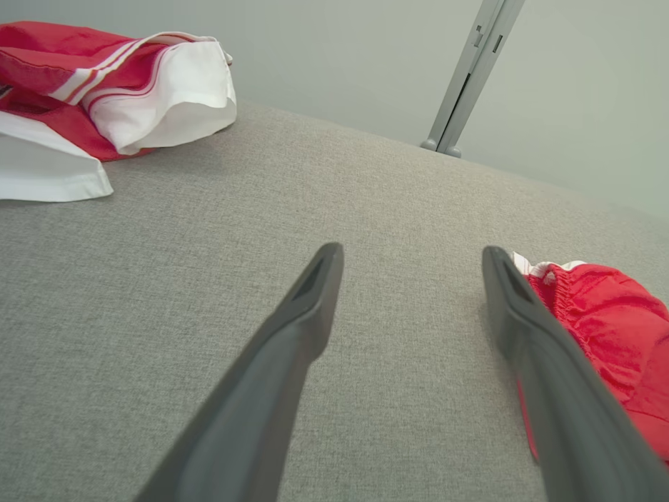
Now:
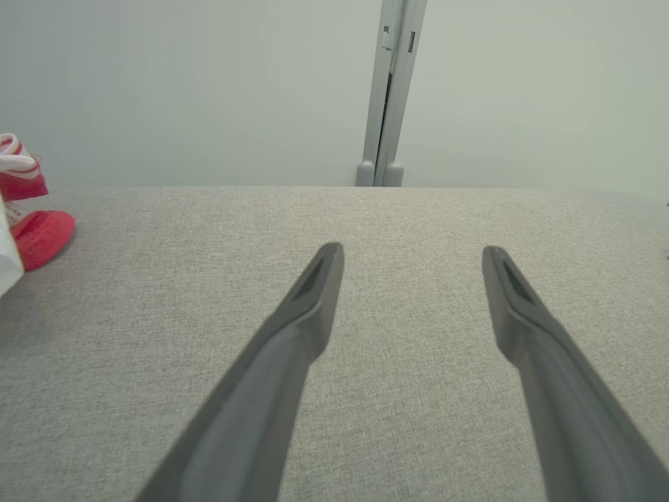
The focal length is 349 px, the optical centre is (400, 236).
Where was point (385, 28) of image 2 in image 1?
[477, 27]
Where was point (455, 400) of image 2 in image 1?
[479, 286]
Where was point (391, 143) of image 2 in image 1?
[456, 129]
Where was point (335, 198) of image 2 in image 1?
[410, 149]
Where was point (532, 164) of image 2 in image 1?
[580, 180]
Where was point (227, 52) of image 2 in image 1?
[342, 20]
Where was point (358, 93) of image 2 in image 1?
[439, 79]
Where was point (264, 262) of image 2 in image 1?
[359, 172]
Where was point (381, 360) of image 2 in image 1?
[432, 249]
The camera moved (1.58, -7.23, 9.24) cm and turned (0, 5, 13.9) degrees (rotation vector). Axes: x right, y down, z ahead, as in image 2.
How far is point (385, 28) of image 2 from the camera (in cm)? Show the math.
Same point in image 1: (477, 27)
Lens distortion: small
With the camera's turn undone = (477, 27) rotated by (0, -5, -13.9) degrees = (394, 20)
Disparity in x = 394 − 385 = 9 px, too small to triangulate
Estimated depth ≈ 62.1 cm
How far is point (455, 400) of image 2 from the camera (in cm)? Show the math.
Same point in image 1: (479, 286)
Lens distortion: small
With the camera's turn undone = (479, 286) rotated by (0, -5, -13.9) degrees = (457, 269)
Disparity in y = 269 − 400 = -131 px
Pixels from centre = 269 − 236 = 33 px
Depth = (focal length × move down − pixels from centre × move ahead) ÷ disparity = (349 × (-7.23) − 33 × 9.24) ÷ (-131) = (-2523.27 − 304.92) ÷ (-131) = -2828.19 ÷ (-131) = 21.6 cm
